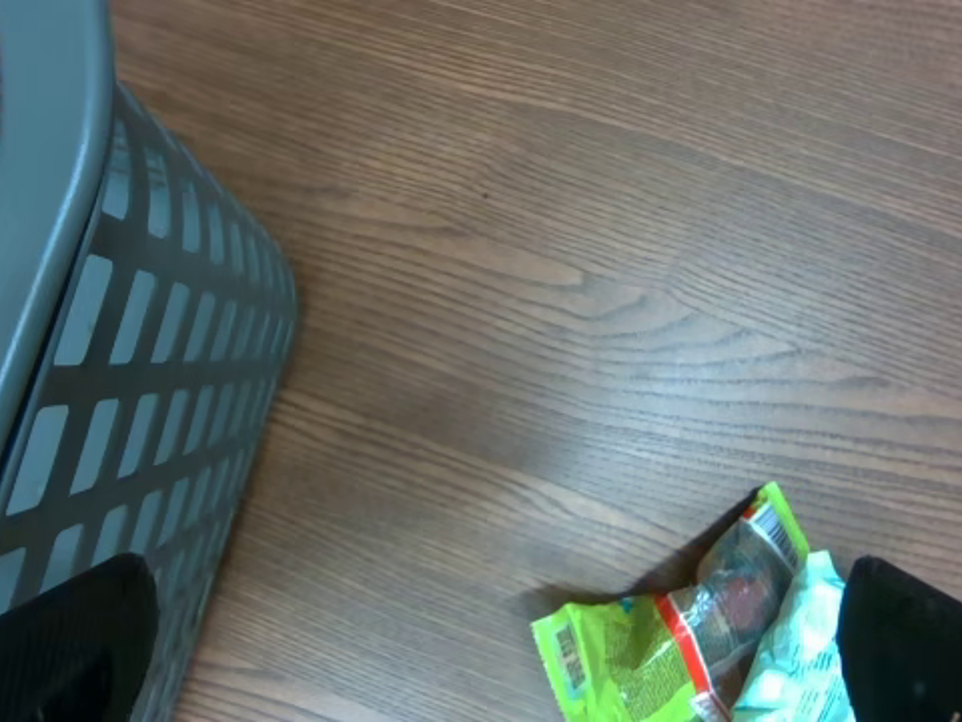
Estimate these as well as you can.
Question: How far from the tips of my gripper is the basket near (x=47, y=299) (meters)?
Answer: 0.086 meters in a straight line.

